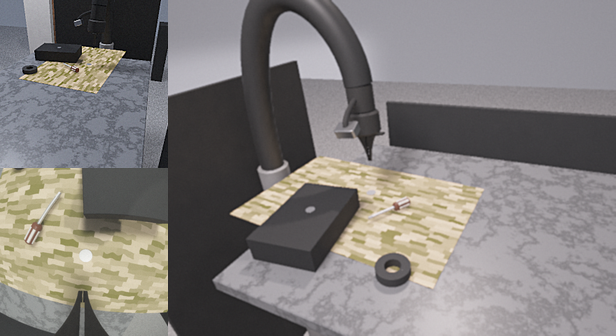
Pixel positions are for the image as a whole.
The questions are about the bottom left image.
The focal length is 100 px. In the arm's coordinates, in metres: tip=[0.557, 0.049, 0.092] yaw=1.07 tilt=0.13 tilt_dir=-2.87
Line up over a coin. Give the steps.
Coin: at (85, 255)
Where the gripper would land: (87, 266)
Offset right in the image ≈ -0.004 m
Offset up in the image ≈ 0.022 m
Image right, in the arm's axes = (cos(yaw), sin(yaw)) = (cos(1.07), sin(1.07)) = (0.480, 0.877)
Image up, in the arm's axes = (-sin(yaw), cos(yaw)) = (-0.877, 0.480)
Move = offset right × image right + offset up × image up = -0.004 × (0.480, 0.877) + 0.022 × (-0.877, 0.480) = (-0.021, 0.007) m
Target = tip + move = (0.557, 0.049) + (-0.021, 0.007) = (0.536, 0.056) m
Distance to move = √((-0.021)² + 0.007²) = 0.022 m
Lined up to begin with (within 0.02 m)? 0.022 ≥ 0.02, so no
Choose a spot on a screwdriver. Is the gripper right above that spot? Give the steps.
Screwdriver: at (37, 225)
Where the gripper would land: (87, 266)
Offset right in the image ≈ -0.089 m
Offset up in the image ≈ 0.078 m
Image right, in the arm's axes = (cos(yaw), sin(yaw)) = (cos(1.07), sin(1.07)) = (0.480, 0.877)
Image up, in the arm's axes = (-sin(yaw), cos(yaw)) = (-0.877, 0.480)
Move = offset right × image right + offset up × image up = -0.089 × (0.480, 0.877) + 0.078 × (-0.877, 0.480) = (-0.111, -0.041) m
Target = tip + move = (0.557, 0.049) + (-0.111, -0.041) = (0.446, 0.008) m
Distance to move = √((-0.111)² + (-0.041)²) = 0.118 m
Lined up (within 0.02 m)? 0.118 ≥ 0.02, so no
